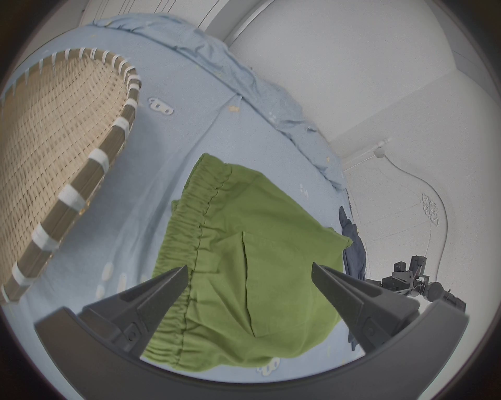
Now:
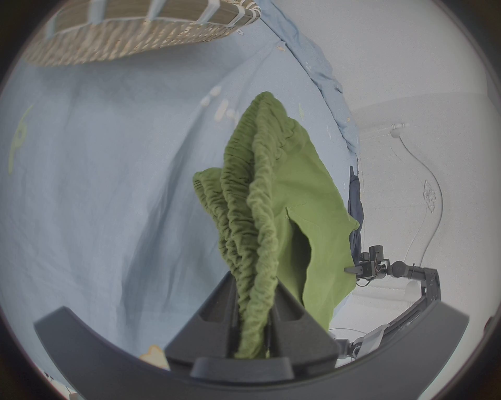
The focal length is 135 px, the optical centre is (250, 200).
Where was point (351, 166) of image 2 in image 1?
[341, 207]
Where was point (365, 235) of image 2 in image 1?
[372, 271]
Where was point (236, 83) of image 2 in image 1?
[138, 222]
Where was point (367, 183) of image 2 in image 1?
[362, 214]
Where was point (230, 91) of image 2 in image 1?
[129, 243]
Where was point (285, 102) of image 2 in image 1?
hidden
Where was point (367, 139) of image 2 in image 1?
[352, 167]
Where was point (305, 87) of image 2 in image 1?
[268, 148]
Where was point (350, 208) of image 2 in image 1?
[347, 258]
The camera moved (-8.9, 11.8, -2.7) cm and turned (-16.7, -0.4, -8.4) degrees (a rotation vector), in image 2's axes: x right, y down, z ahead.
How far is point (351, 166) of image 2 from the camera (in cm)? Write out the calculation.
Match in image 1: (341, 207)
Lens distortion: too large to triangulate
Depth by eye ~ 66.0 cm
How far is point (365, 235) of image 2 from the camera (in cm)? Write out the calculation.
Match in image 1: (372, 271)
Lens distortion: too large to triangulate
Depth by eye ~ 74.5 cm
